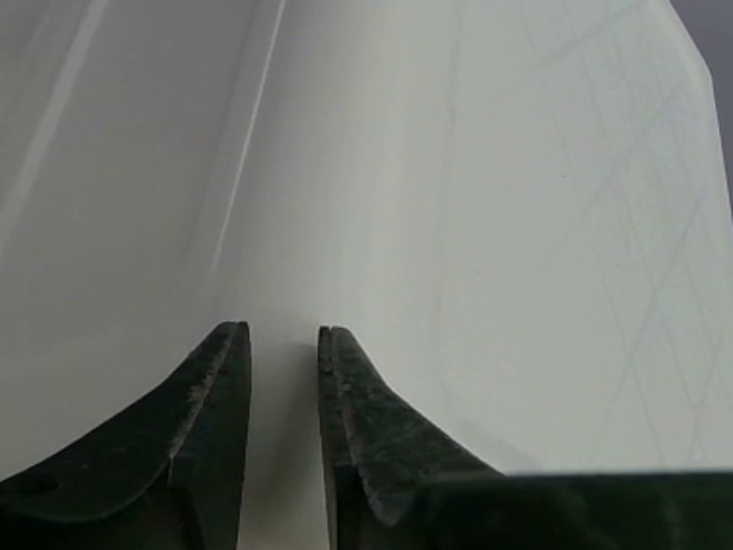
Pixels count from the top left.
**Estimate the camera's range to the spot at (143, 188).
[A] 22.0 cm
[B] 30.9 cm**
A

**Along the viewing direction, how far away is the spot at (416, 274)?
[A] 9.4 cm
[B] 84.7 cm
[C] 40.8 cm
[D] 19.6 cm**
D

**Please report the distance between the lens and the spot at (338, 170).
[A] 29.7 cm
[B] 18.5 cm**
B

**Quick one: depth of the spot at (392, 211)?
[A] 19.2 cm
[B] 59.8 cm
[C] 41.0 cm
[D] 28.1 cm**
A

